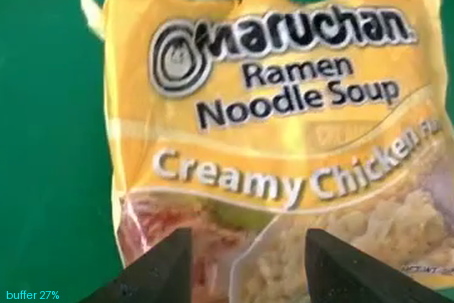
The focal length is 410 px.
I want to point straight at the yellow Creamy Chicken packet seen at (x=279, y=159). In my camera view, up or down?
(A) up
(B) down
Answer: A
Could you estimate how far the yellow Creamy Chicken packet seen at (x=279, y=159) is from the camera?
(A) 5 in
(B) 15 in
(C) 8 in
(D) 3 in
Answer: A
